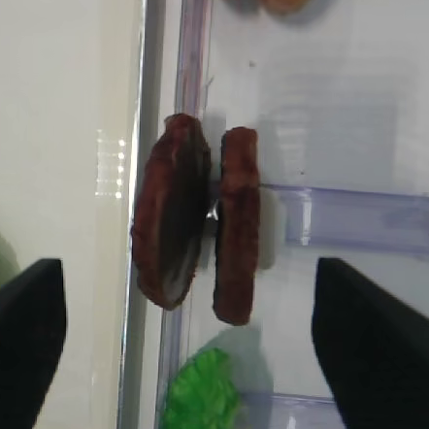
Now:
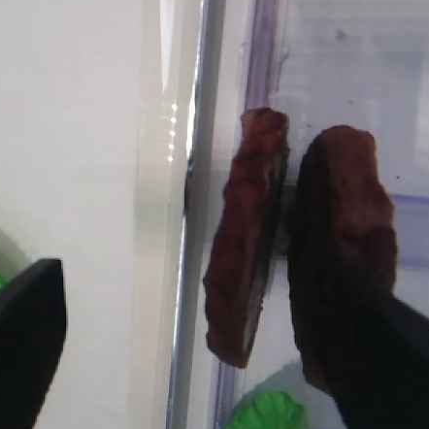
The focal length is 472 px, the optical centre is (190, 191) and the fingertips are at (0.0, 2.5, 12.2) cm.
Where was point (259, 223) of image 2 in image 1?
[166, 187]
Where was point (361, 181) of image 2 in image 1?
[239, 158]
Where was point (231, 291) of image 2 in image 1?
[147, 235]
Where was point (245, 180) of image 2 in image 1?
[158, 159]
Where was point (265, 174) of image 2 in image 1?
[172, 155]
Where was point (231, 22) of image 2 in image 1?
[167, 56]
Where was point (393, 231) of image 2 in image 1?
[257, 190]
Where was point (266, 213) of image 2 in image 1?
[174, 182]
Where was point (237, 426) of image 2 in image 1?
[180, 381]
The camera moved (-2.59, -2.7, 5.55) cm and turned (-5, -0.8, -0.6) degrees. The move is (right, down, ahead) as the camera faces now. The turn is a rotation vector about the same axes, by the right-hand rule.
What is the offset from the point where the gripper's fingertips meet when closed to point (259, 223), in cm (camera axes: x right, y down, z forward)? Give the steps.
Match in image 1: (166, 187)
Lens distortion: small
Corrected for the turn = (166, 187) rotated by (5, 0.8, 0.6) degrees = (173, 145)
Disparity in x = 173 - 259 = -86 px
Pixels from centre = 173 - 190 = -17 px
Depth = (focal length * move right - pixels from centre * move ahead) / disparity = (472 * (-2.59) - (-17) * 5.55) / (-86) = (-1222.48 - (-94.35)) / (-86) = -1128.13 / (-86) = 13.1 cm
Right of the camera = (x - centre x) * depth / focal length = (259 - 190) * 13.1 / 472 = 1.9 cm
Down from the camera = (y - centre y) * depth / focal length = (223 - 191) * 13.1 / 472 = 0.9 cm
Offset = (right, down, depth) - fingertips = (1.9, 0.9, 13.1) - (0.0, 2.5, 12.2) = (1.9, -1.6, 0.9) cm
Would closing now pinch that exact spot? maybe
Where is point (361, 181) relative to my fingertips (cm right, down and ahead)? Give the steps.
Match in image 1: (239, 158)
Lens distortion: small
Corrected for the turn = (239, 158) rotated by (5, 0.8, 0.6) degrees = (247, 117)
Disparity in x = 247 - 361 = -114 px
Pixels from centre = 247 - 190 = 57 px
Depth = (focal length * move right - pixels from centre * move ahead) / disparity = (472 * (-2.59) - 57 * 5.55) / (-114) = (-1222.48 - 316.35) / (-114) = -1538.83 / (-114) = 13.5 cm
Right of the camera = (x - centre x) * depth / focal length = (361 - 190) * 13.5 / 472 = 4.9 cm
Down from the camera = (y - centre y) * depth / focal length = (181 - 191) * 13.5 / 472 = -0.3 cm
Offset = (right, down, depth) - fingertips = (4.9, -0.3, 13.5) - (0.0, 2.5, 12.2) = (4.9, -2.8, 1.3) cm
Would closing now pinch that exact spot? no
